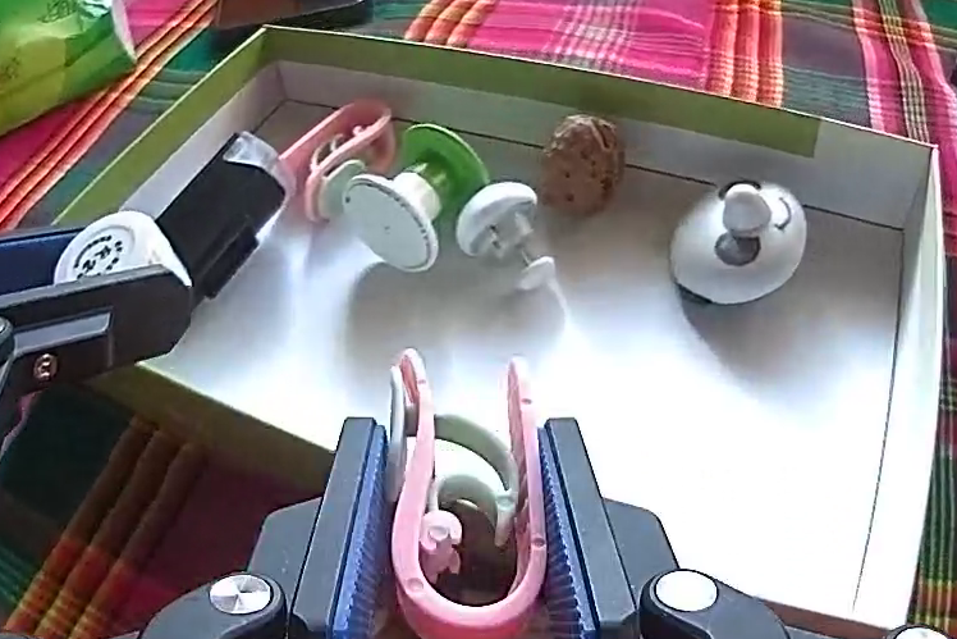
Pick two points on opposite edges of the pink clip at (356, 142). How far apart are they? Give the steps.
Real size ≈ 4.1 cm
Endpoints: (298, 189), (392, 115)
Size in pixels = √((392 - 298)² + (189 - 115)²) = 120 px
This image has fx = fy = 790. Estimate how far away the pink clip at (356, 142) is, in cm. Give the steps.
Distance from the camera = focal length · real size / size in pixels = 790 · 4.1 / 120 = 27.0 cm
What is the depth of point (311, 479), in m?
0.174
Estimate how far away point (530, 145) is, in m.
0.270
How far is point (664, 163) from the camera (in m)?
0.248
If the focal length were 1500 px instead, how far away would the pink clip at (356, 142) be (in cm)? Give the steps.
Distance from the camera = focal length · real size / size in pixels = 1500 · 4.1 / 120 = 51.2 cm
